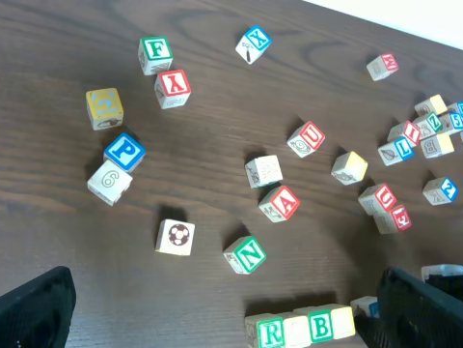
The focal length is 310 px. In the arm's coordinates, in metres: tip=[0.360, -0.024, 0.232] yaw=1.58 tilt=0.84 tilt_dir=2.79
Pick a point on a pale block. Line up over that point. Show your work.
Pale block: at (177, 231)
Going straight down, the gripper lands at: (131, 278)
Offset right in the picture ≈ 0.035 m
Offset up in the picture ≈ 0.044 m
Picture right, in the arm's axes = (cos(yaw), sin(yaw)) = (cos(1.58), sin(1.58)) = (-0.009, 1.000)
Picture up, in the arm's axes = (-sin(yaw), cos(yaw)) = (-1.000, -0.009)
Move = offset right × picture right + offset up × picture up = 0.035 × (-0.009, 1.000) + 0.044 × (-1.000, -0.009) = (-0.044, 0.035) m
Target = tip + move = (0.360, -0.024) + (-0.044, 0.035) = (0.316, 0.011) m
Distance to move = √((-0.044)² + 0.035²) = 0.056 m
Lined up already (within 0.02 m)? 0.056 ≥ 0.02, so no
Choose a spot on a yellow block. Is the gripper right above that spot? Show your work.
Yellow block: at (103, 102)
Going straight down, the gripper lands at: (131, 278)
Offset right in the picture ≈ -0.046 m
Offset up in the picture ≈ 0.165 m
Picture right, in the arm's axes = (cos(yaw), sin(yaw)) = (cos(1.58), sin(1.58)) = (-0.009, 1.000)
Picture up, in the arm's axes = (-sin(yaw), cos(yaw)) = (-1.000, -0.009)
Move = offset right × picture right + offset up × picture up = -0.046 × (-0.009, 1.000) + 0.165 × (-1.000, -0.009) = (-0.165, -0.047) m
Target = tip + move = (0.360, -0.024) + (-0.165, -0.047) = (0.195, -0.071) m
Distance to move = √((-0.165)² + (-0.047)²) = 0.172 m
Lined up (within 0.02 m)? 0.172 ≥ 0.02, so no
